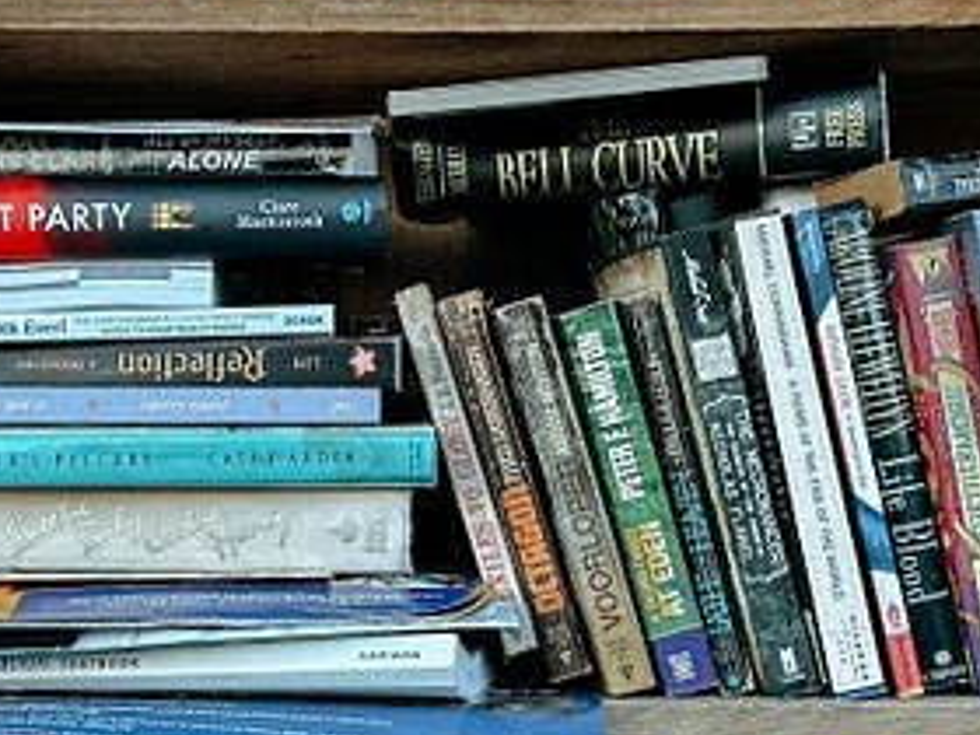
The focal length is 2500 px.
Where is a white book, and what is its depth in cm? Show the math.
Position in the image: (806, 453)
Opposite edges: (754, 215), (862, 694)
Size in the image = sqrt((862 - 754)^2 + (694 - 215)^2) = 491 px
Actual size ≈ 18.8 cm
Distance = focal length * actual size / size in the image = 2500 * 18.8 / 491 = 95.7 cm
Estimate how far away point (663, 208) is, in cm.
100.3
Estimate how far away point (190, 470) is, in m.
0.95
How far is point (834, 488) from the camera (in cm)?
95.8
